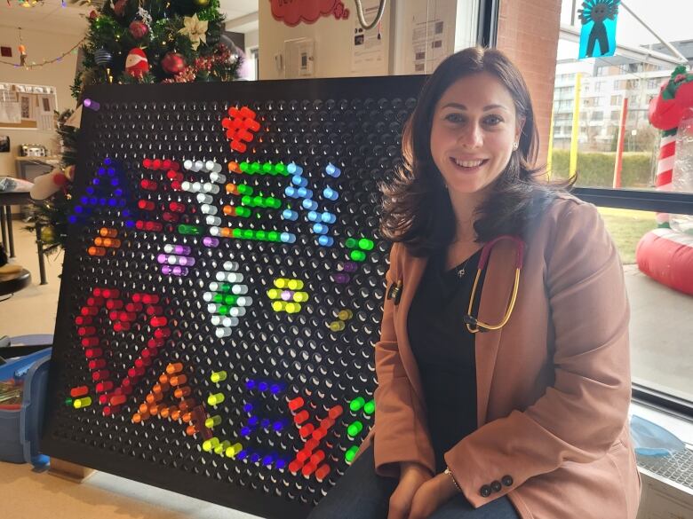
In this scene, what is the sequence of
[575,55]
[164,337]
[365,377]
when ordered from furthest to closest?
[575,55], [164,337], [365,377]

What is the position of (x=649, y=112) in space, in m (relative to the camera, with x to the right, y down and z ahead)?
(1.34, -0.65, 2.45)

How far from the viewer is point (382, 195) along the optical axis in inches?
51.8

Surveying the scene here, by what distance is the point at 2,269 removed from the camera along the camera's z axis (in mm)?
3258

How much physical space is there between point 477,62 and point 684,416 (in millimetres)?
1949

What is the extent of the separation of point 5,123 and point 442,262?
8.16 metres

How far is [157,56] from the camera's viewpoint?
2020mm

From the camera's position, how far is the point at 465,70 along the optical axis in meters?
0.95

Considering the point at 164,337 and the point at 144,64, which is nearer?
the point at 164,337

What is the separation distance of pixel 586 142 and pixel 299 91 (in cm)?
177

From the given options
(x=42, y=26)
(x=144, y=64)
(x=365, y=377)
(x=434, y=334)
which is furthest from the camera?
(x=42, y=26)

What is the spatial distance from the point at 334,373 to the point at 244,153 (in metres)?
0.62

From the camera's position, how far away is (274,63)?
2.69 meters

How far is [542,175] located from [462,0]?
4.77 ft

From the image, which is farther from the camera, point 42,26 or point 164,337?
point 42,26

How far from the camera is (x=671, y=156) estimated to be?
2.40 m

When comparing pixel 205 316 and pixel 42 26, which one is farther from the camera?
pixel 42 26

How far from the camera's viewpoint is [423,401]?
41.8 inches

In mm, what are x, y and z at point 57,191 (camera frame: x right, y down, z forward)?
(-1058, -250, 2025)

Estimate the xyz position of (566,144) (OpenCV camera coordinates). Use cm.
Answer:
(108, -57, 272)

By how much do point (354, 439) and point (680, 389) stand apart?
1880mm

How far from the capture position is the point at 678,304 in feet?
10.4

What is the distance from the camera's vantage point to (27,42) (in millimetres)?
7504
